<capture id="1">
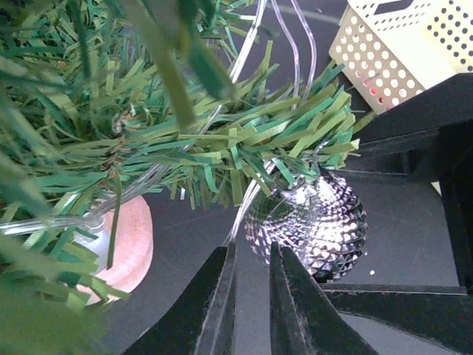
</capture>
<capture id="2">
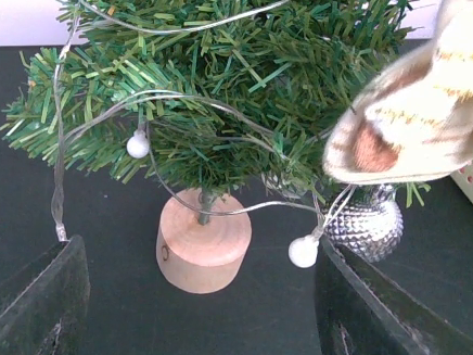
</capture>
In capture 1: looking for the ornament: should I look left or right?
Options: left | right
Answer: right
